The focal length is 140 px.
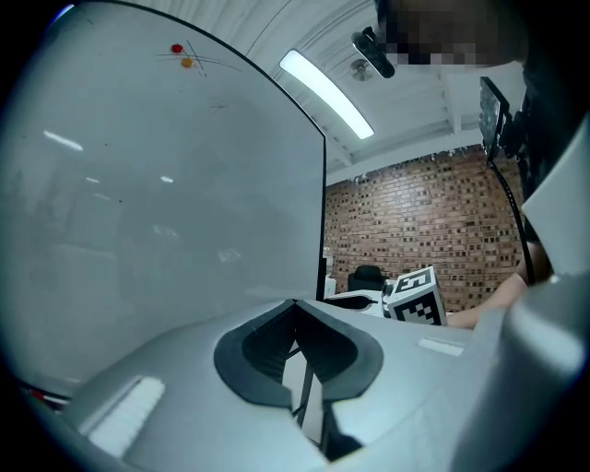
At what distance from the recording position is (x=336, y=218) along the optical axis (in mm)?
2262

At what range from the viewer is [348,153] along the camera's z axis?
2.160 m

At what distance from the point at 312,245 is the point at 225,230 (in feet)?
0.972

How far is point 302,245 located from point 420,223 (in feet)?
5.518

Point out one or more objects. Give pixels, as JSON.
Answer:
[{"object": "whiteboard", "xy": [138, 185]}]

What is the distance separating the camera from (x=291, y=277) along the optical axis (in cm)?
38.1

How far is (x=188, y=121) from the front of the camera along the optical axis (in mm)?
175

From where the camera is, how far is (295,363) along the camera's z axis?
0.482 meters

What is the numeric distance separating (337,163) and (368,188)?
860 millimetres

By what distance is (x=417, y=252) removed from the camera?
1286 millimetres

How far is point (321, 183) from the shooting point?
527mm

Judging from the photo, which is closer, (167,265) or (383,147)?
(167,265)

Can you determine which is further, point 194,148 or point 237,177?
point 237,177

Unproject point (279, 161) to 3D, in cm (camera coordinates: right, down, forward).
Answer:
(-4.4, -20.0, 35.8)

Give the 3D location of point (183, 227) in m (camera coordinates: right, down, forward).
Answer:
(-0.178, -0.011, 0.188)

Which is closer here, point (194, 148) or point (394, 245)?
point (194, 148)

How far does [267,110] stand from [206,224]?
36.5 cm

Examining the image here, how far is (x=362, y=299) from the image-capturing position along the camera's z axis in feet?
0.734
